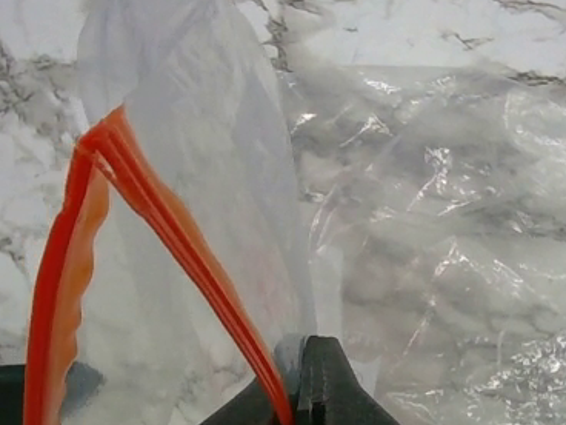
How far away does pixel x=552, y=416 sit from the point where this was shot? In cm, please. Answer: ~30.8 cm
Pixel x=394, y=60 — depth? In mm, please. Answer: ~418 mm
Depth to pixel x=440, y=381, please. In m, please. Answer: ~0.336 m
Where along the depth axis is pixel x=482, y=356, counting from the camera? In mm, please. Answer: ~332 mm
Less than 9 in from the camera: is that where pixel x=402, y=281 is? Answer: no
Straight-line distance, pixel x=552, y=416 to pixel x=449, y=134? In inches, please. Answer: ~7.1 in
